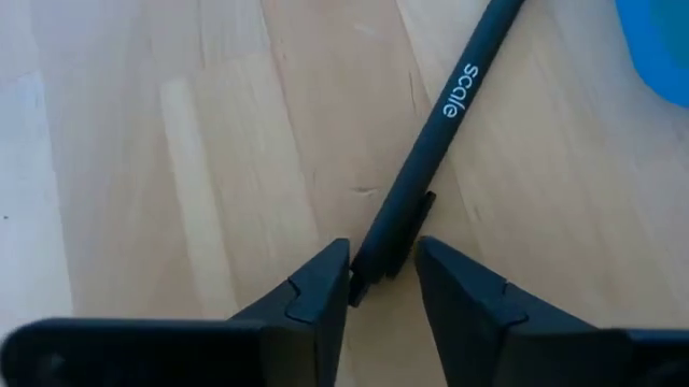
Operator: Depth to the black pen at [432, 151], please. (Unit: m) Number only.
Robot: 0.102
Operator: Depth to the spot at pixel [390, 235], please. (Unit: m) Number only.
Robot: 0.101
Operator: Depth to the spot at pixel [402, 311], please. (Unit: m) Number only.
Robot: 0.101
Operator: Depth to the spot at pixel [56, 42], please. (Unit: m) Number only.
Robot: 0.126
